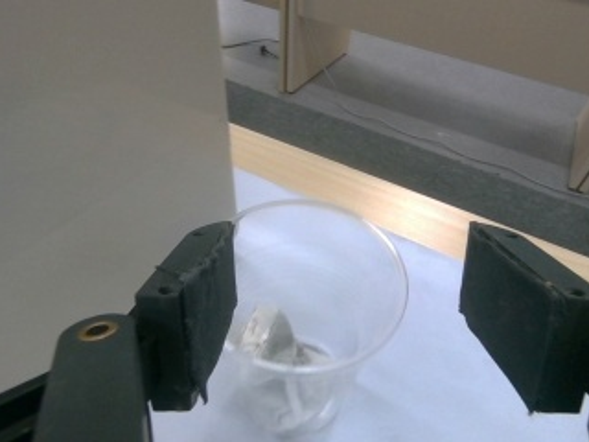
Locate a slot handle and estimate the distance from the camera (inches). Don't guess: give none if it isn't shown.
none

